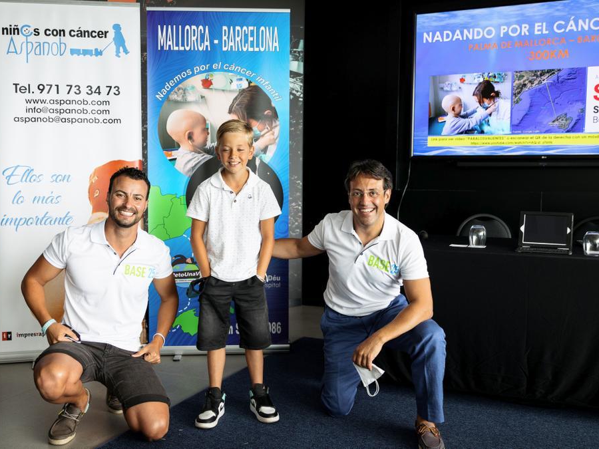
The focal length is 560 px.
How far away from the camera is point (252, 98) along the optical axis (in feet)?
11.3

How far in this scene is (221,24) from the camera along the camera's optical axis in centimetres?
342

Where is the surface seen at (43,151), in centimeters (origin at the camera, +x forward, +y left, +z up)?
(335, 151, 43)

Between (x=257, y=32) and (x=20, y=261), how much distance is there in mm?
1960

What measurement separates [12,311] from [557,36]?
12.4 ft

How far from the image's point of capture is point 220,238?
2.62 metres

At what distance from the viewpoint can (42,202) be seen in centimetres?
335

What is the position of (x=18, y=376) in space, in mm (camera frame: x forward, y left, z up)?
(3167, 1562, -849)

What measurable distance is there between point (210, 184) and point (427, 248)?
1123 millimetres

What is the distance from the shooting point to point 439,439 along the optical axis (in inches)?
87.4

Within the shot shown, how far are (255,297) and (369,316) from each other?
1.75ft

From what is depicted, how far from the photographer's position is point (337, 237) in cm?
258

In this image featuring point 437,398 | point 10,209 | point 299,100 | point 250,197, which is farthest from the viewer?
point 299,100

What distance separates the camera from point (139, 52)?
134 inches

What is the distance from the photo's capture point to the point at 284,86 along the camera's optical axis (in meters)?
3.44

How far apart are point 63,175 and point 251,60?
4.32 ft

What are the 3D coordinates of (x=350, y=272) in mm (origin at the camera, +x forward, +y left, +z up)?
(2541, -232, -218)

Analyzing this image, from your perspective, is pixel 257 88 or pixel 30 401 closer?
pixel 30 401

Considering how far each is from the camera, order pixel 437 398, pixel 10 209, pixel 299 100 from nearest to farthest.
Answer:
pixel 437 398 < pixel 10 209 < pixel 299 100

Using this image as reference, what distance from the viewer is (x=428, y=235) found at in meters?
3.22

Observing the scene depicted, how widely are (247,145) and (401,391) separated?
1.49 meters

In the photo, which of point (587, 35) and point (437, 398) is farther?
point (587, 35)

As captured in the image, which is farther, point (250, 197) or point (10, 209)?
point (10, 209)
